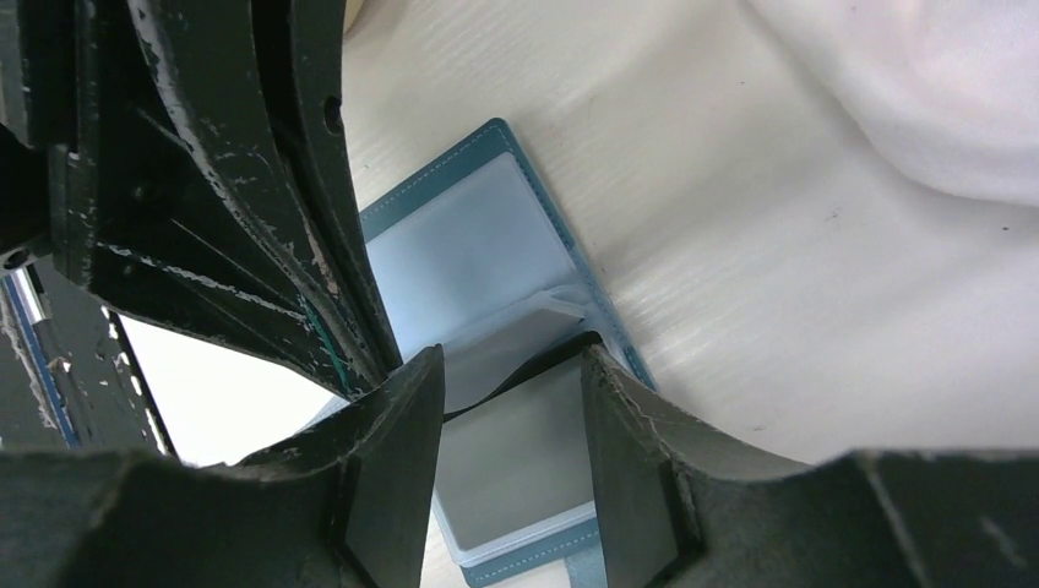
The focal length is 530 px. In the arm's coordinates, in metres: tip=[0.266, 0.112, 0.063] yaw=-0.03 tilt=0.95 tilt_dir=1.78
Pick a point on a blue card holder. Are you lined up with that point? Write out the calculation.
Blue card holder: at (491, 293)
Spot straight below the gripper: (554, 344)
Gap right in the picture ≈ -0.025 m
Gap up in the picture ≈ 0.019 m
Picture right, in the arm's axes = (cos(yaw), sin(yaw)) = (cos(-0.03), sin(-0.03)) = (1.000, -0.030)
Picture up, in the arm's axes = (-sin(yaw), cos(yaw)) = (0.030, 1.000)
Move = gap right × picture right + gap up × picture up = -0.025 × (1.000, -0.030) + 0.019 × (0.030, 1.000) = (-0.024, 0.020) m
Goal = tip + move = (0.266, 0.112) + (-0.024, 0.020) = (0.242, 0.132) m
Distance to move = √((-0.024)² + 0.020²) = 0.031 m
Lined up (within 0.02 m)? 0.031 ≥ 0.02, so no
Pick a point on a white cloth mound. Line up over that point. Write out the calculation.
White cloth mound: at (925, 64)
Spot straight below the gripper: (554, 344)
Gap right in the picture ≈ 0.107 m
Gap up in the picture ≈ 0.077 m
Picture right, in the arm's axes = (cos(yaw), sin(yaw)) = (cos(-0.03), sin(-0.03)) = (1.000, -0.030)
Picture up, in the arm's axes = (-sin(yaw), cos(yaw)) = (0.030, 1.000)
Move = gap right × picture right + gap up × picture up = 0.107 × (1.000, -0.030) + 0.077 × (0.030, 1.000) = (0.109, 0.074) m
Goal = tip + move = (0.266, 0.112) + (0.109, 0.074) = (0.375, 0.186) m
Distance to move = √(0.109² + 0.074²) = 0.132 m
Lined up already (within 0.02 m)? 0.132 ≥ 0.02, so no
